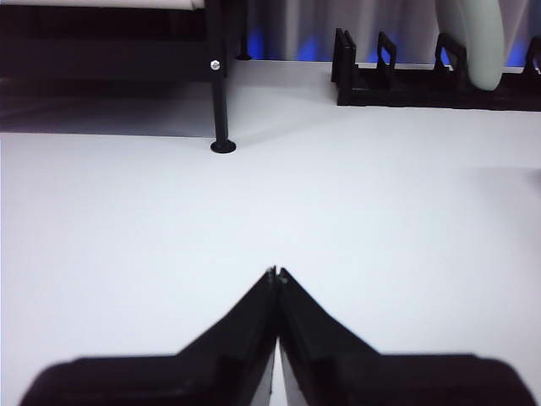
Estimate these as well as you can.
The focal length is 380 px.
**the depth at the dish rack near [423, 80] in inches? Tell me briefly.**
Approximately 21.9 inches.

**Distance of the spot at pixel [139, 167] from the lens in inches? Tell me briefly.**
The camera is 15.0 inches from the spot at pixel [139, 167].

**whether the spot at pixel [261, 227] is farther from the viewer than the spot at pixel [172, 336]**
Yep

